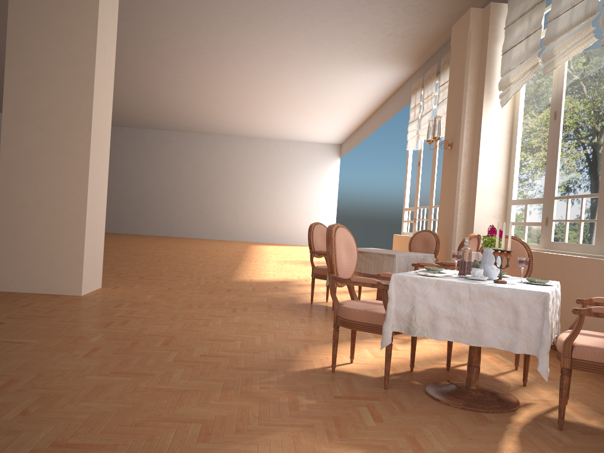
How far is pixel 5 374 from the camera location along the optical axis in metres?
2.80

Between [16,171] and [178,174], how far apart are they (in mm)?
14719

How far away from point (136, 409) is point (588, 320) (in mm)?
3306

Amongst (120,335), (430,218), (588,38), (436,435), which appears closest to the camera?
(436,435)

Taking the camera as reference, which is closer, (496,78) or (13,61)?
(13,61)

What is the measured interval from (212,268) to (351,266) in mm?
5953

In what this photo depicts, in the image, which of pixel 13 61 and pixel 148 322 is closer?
pixel 148 322

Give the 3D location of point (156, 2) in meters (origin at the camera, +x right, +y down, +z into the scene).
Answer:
(-2.15, -3.40, 7.72)

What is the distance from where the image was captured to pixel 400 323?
2.79 m

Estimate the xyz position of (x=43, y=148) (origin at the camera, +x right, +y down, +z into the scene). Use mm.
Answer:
(-2641, -865, 5353)

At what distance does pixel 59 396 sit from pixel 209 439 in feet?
2.88

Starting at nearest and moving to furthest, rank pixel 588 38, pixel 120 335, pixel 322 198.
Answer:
pixel 120 335 → pixel 588 38 → pixel 322 198

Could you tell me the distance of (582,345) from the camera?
8.23 ft

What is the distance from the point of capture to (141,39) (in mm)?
9451

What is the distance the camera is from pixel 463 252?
291cm

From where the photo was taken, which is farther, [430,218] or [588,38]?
[430,218]

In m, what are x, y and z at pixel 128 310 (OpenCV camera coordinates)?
(-1.59, 0.72, 4.81)

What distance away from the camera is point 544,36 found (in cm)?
478

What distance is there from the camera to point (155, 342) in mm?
3711

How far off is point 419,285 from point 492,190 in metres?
3.43

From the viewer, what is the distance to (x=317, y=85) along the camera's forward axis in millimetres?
11796

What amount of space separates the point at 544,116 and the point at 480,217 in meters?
1.23

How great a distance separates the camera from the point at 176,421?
2.33 meters
